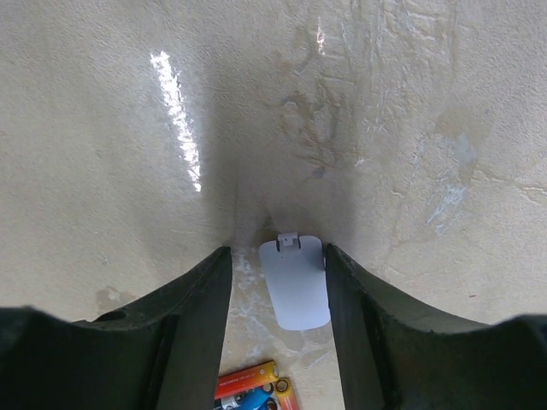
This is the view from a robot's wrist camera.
Q1. Is the camera closer to the batteries located at (252,380) than to the tabletop located at (127,129)?
A1. no

Q2. Check if the spot at (215,188) is closer to camera than the spot at (297,333).
A2. yes

Q3. The small white cover located at (295,285) is less than 39 centimetres from camera, true?
A3. yes

Q4. Please report how much more distance separates the camera from the spot at (261,358) than from the spot at (246,159). (Unit: centimeters) No need to be exact. Tell me briefly.
A4. Around 6 centimetres deeper.

Q5. For the spot at (366,328) and the spot at (444,71), whose distance to the camera is larger? Tell me briefly.
A5. The spot at (444,71) is further away.

Q6. If you stretched a string from the tabletop located at (127,129) straight to the small white cover located at (295,285), how long would it be? (Unit: centimeters) No need to be exact. Tell me briefly.
A6. Straight line: 10 centimetres.

